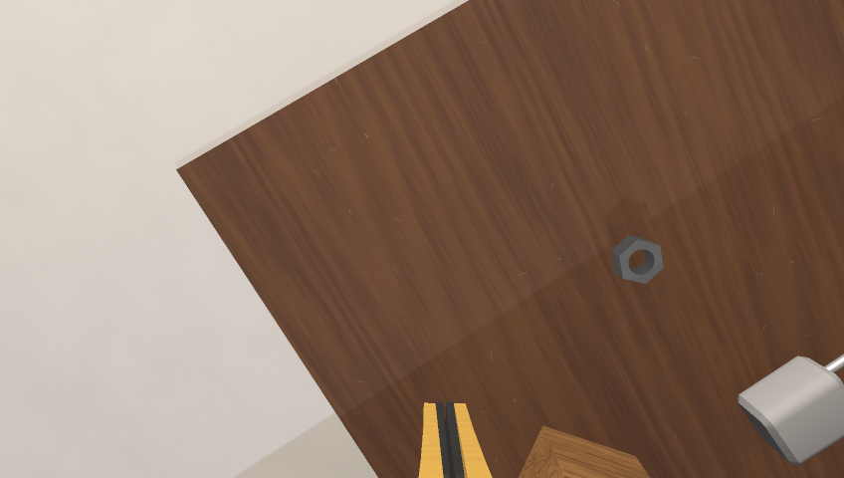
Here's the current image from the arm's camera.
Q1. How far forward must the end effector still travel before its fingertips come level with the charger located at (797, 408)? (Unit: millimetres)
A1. Around 93 millimetres to go.

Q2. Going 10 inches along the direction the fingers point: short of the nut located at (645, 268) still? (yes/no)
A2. no

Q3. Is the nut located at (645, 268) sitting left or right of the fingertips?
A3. Right, that's it.

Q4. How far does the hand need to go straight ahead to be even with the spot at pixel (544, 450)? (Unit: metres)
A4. About 0.103 metres along the axis.

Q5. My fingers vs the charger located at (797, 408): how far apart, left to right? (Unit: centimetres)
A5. For the charger located at (797, 408): 17.1 centimetres to the right.

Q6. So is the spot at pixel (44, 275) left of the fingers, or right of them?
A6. Left!

